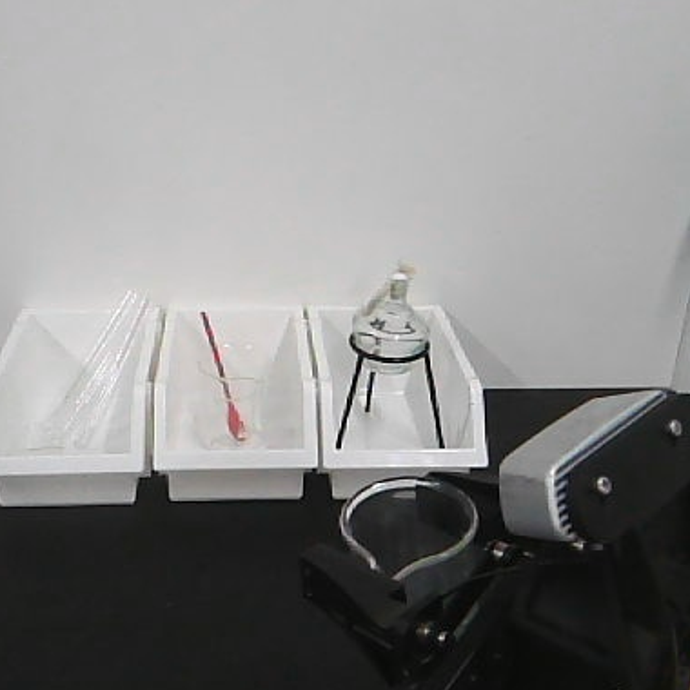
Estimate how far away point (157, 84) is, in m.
0.913
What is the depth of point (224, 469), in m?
0.838
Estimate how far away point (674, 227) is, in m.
1.002
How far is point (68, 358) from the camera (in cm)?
101.4
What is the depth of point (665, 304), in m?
1.041
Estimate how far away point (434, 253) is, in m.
0.994
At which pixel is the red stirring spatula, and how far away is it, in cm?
(238, 429), 96.0 cm
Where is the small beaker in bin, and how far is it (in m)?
(249, 396), 0.993 m
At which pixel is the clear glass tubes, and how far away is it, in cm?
(89, 425), 96.6 cm
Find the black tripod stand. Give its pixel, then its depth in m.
(427, 349), 0.964 m
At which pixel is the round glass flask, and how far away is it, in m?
(391, 335), 0.915 m
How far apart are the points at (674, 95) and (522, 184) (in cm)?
17.8
